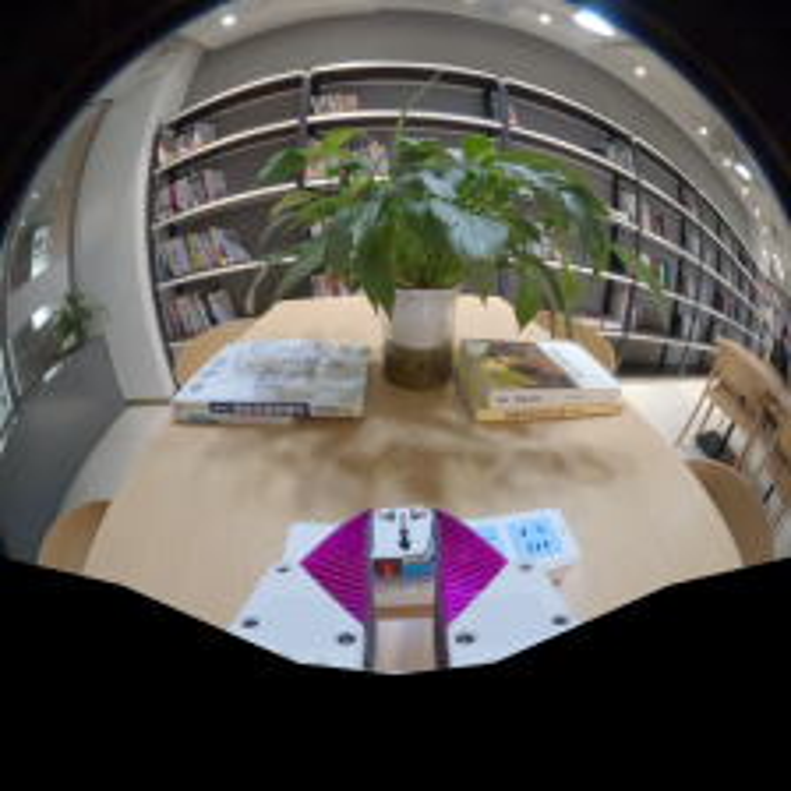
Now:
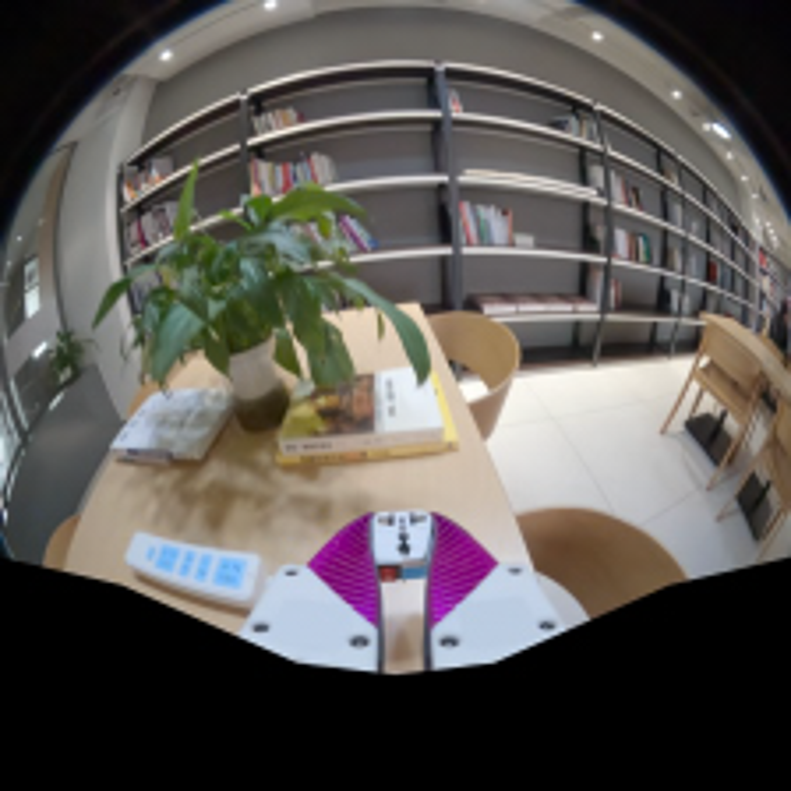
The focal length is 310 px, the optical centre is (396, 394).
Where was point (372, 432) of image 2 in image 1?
[574, 388]
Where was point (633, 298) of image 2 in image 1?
[650, 320]
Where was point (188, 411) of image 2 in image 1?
[311, 360]
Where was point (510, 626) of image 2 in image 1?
on the gripper
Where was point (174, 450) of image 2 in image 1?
[313, 402]
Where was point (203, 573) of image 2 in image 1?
hidden
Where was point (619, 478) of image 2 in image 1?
hidden
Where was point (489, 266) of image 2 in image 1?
hidden
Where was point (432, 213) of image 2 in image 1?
hidden
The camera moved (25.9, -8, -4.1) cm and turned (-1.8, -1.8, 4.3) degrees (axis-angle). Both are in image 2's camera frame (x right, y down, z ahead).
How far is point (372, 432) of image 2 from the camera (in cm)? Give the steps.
Match in image 1: (574, 388)
Lens distortion: too large to triangulate
Depth ≈ 36.7 cm
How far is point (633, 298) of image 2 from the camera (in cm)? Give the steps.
Match in image 1: (650, 320)
Lens distortion: too large to triangulate
Depth ≈ 200.3 cm
